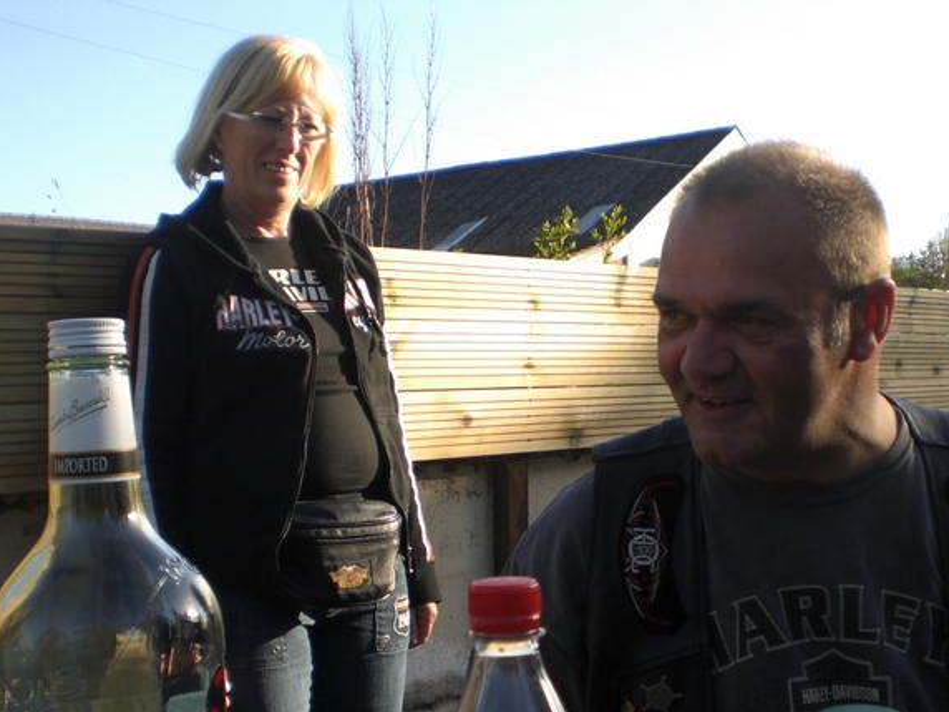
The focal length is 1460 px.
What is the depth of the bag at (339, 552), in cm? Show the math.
Opposite edges: (279, 551), (399, 551)
Real span: about 17.2 cm
Apparent span = 399 - 279 = 120 px
Depth = focal length * real span / apparent span = 1460 * 17.2 / 120 = 209.3 cm
